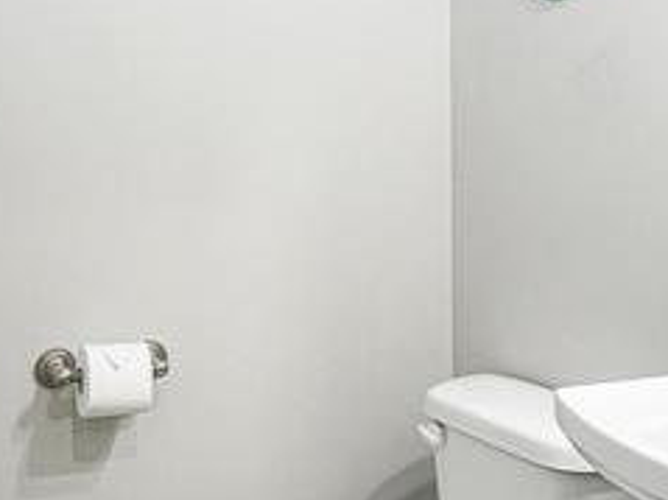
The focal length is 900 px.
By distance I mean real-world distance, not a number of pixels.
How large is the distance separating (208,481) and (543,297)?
728 mm

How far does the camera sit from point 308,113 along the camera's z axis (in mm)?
1783

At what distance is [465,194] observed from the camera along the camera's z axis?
6.23 ft

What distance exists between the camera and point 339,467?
1.90m

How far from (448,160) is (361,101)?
0.24m

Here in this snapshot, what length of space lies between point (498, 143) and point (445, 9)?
0.34 meters

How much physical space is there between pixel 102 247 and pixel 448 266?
29.5 inches

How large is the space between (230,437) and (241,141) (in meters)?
0.57

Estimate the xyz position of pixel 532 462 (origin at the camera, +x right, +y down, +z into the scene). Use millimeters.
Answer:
(302, 317, 1388)

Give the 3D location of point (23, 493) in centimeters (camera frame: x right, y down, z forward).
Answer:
(-54, 42, 163)

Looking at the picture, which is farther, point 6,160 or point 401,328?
point 401,328

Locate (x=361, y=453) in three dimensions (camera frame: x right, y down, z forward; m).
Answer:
(0.06, 0.42, 1.92)

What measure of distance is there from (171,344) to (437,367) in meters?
0.60

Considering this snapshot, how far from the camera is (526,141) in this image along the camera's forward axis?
169 centimetres

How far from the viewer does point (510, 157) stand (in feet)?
5.73

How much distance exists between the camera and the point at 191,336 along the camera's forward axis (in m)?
1.73

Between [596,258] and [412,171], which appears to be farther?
[412,171]

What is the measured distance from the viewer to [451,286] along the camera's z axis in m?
1.98

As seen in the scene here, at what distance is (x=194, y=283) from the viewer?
1.72m

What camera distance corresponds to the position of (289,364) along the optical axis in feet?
5.99

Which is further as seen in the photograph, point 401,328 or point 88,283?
point 401,328
